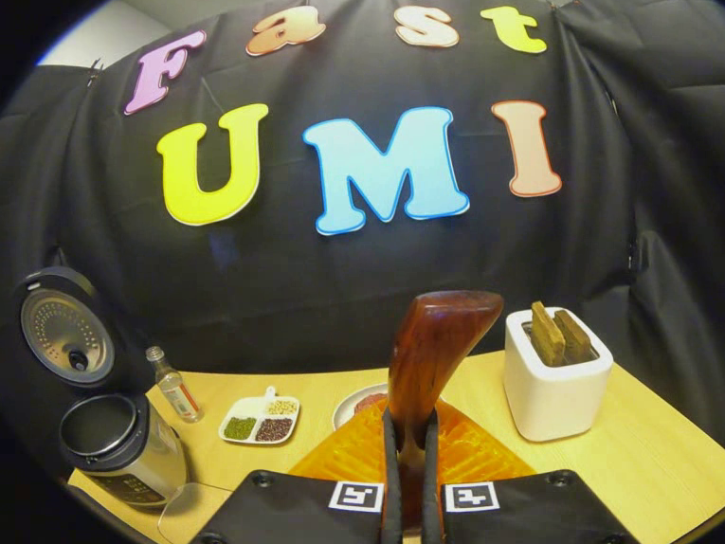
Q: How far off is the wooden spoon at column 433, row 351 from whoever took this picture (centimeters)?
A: Approx. 9.1 cm.
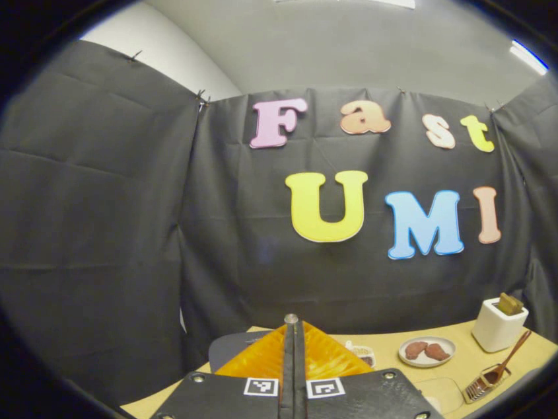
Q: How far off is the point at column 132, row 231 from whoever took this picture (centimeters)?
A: Approx. 70.6 cm.
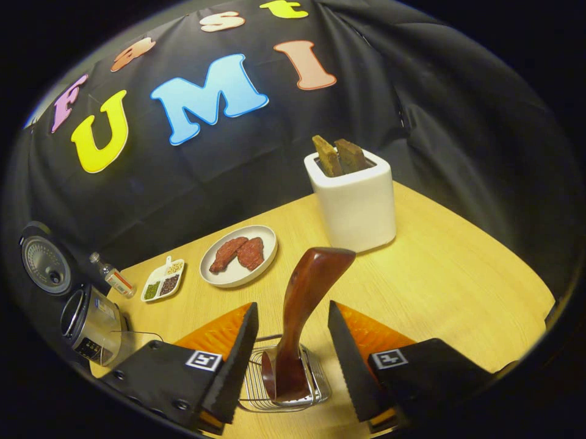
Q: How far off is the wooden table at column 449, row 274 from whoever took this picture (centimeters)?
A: Approx. 21.9 cm.
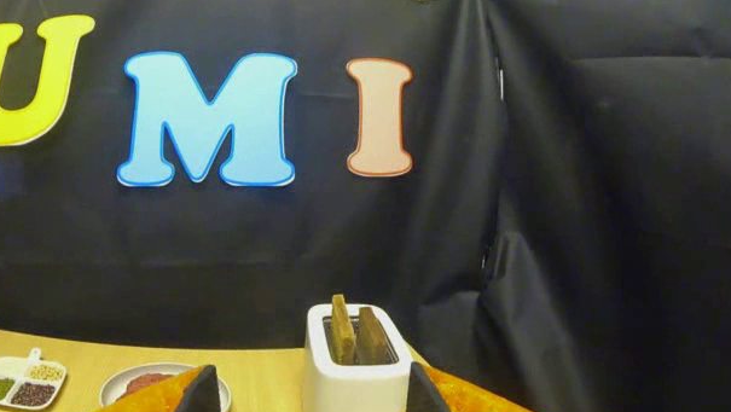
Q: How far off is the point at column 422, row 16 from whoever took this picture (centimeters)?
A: Approx. 89.3 cm.
